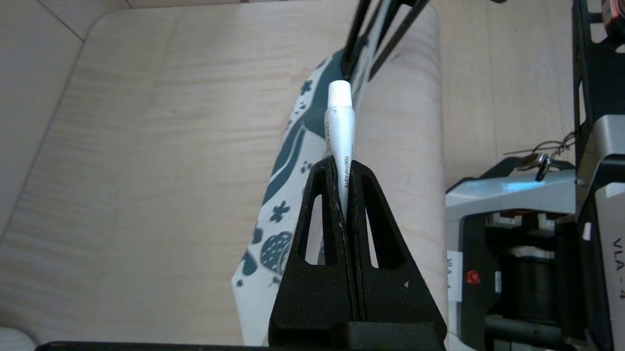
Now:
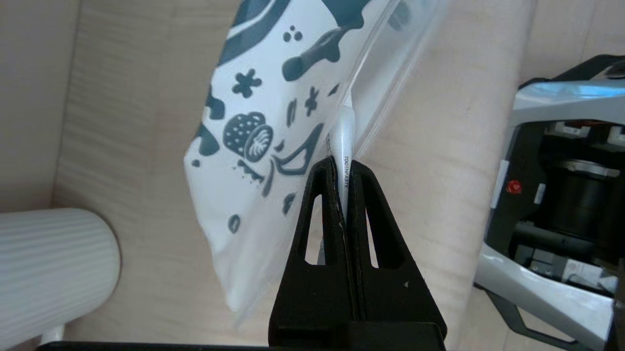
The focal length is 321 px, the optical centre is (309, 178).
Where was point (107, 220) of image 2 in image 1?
[34, 338]
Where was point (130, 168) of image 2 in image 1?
[76, 272]
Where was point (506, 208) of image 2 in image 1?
[471, 300]
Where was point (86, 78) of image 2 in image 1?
[42, 184]
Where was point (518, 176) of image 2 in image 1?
[473, 266]
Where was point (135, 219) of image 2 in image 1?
[72, 332]
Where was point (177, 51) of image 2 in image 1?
[142, 155]
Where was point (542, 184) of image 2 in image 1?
[497, 272]
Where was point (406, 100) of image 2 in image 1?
hidden
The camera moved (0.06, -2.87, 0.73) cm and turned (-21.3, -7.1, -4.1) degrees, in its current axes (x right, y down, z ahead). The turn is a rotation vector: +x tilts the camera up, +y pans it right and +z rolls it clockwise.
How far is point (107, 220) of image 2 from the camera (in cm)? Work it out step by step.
In image 1: (34, 338)
Lens distortion: small
With the camera's turn undone = (34, 338) rotated by (21.3, 7.1, 4.1) degrees = (112, 185)
Parallax in y = 185 - 220 = -35 px
Pixels from centre = 185 - 178 = 7 px
Depth = (focal length * move down - pixels from centre * move ahead) / parallax = (321 * (-2.87) - 7 * 0.73) / (-35) = (-921.27 - 5.11) / (-35) = -926.38 / (-35) = 26.5 cm
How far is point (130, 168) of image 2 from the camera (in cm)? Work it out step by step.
In image 1: (76, 272)
Lens distortion: small
With the camera's turn undone = (76, 272) rotated by (21.3, 7.1, 4.1) degrees = (136, 134)
Parallax in y = 134 - 168 = -34 px
Pixels from centre = 134 - 178 = -44 px
Depth = (focal length * move down - pixels from centre * move ahead) / parallax = (321 * (-2.87) - (-44) * 0.73) / (-34) = (-921.27 - (-32.12)) / (-34) = -889.15 / (-34) = 26.2 cm
